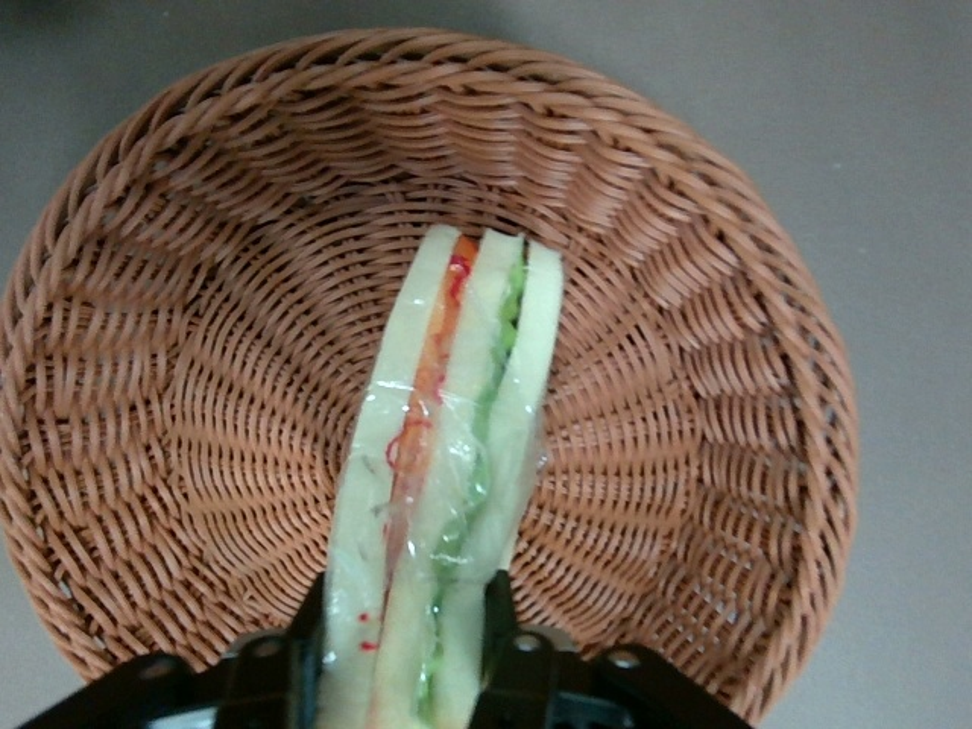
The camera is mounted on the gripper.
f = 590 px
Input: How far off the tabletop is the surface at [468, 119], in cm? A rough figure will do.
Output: 5
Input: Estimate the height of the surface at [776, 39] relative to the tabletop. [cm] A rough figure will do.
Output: 0
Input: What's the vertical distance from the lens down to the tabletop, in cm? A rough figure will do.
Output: 24
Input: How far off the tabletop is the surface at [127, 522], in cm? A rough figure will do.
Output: 4
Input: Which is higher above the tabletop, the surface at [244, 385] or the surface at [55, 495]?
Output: surface at [55, 495]
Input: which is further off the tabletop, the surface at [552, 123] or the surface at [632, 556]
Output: surface at [552, 123]
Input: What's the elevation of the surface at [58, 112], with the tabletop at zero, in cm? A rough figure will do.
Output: 0
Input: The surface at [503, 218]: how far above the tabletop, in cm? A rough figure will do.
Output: 2
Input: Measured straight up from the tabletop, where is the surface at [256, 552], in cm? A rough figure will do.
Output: 2
